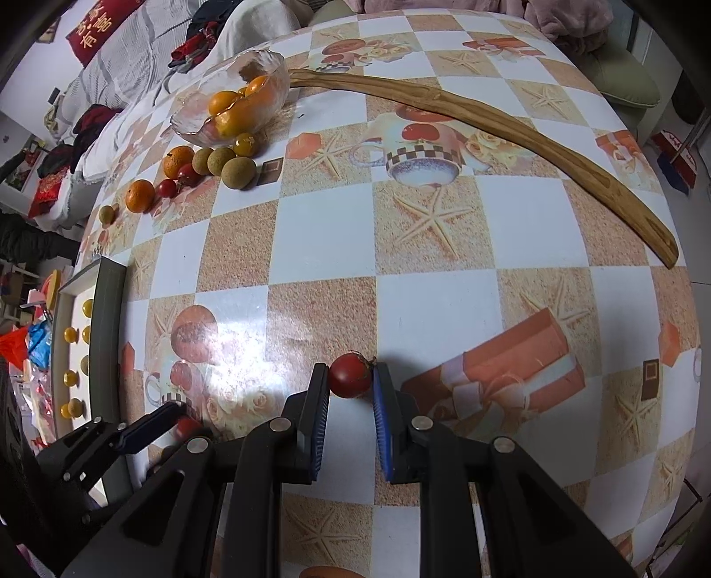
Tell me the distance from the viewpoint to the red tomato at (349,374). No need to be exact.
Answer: around 11 cm
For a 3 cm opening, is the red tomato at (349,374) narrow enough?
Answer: yes
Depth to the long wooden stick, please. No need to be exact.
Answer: around 14 cm
